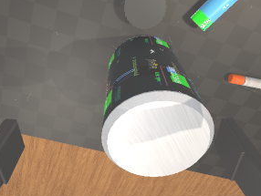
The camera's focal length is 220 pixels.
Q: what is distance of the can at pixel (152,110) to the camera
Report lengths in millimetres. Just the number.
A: 130
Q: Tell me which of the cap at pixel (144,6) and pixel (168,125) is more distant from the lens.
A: cap at pixel (144,6)
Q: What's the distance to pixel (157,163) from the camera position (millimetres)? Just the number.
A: 156
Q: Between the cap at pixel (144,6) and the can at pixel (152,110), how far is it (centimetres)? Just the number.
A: 10.0
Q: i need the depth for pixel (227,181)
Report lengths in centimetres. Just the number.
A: 142.8
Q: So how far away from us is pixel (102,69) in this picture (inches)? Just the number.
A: 9.3
